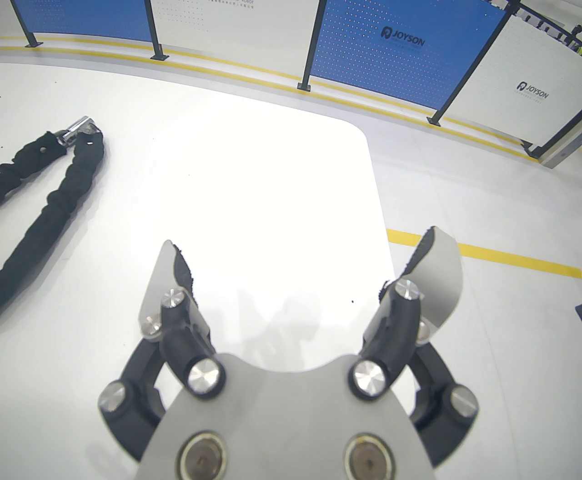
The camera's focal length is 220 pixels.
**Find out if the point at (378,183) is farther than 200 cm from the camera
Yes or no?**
No.

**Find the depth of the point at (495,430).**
78.8 cm.

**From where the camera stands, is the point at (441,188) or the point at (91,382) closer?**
The point at (91,382).

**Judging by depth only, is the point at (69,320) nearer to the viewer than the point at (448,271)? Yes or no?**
No.

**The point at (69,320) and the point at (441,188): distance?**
198.4 cm.

